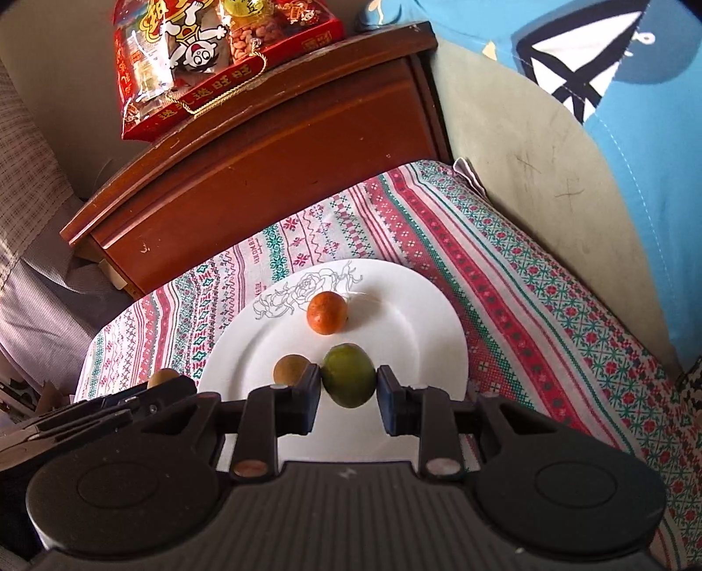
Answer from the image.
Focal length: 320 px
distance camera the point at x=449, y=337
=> 19.4 cm.
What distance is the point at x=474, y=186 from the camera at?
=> 31.1 cm.
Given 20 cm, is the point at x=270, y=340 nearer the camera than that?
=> No.
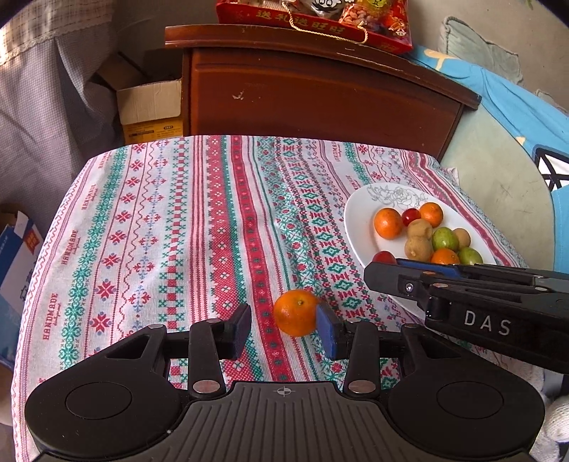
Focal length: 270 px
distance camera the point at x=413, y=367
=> 6.5 cm.
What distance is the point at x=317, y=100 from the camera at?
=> 32.0 cm.
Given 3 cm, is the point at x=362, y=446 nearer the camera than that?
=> No.
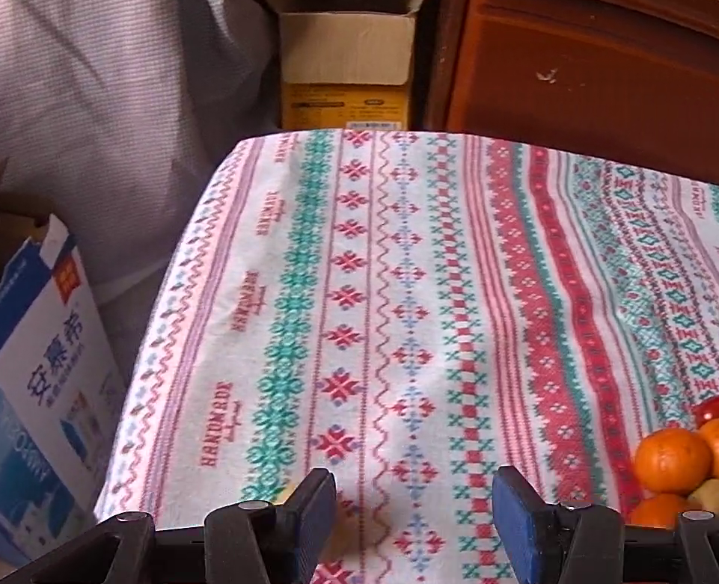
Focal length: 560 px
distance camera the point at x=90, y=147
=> 45.3 cm.
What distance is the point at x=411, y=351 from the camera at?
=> 25.8 cm.
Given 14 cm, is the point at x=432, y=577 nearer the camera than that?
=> No.
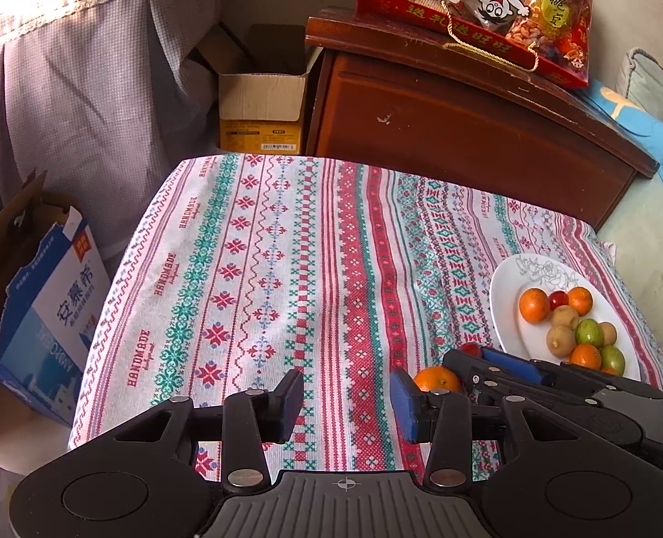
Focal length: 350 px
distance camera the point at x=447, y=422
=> 7.9 cm.
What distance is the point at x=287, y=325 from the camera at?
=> 23.0 cm.
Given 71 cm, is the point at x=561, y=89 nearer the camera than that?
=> Yes.
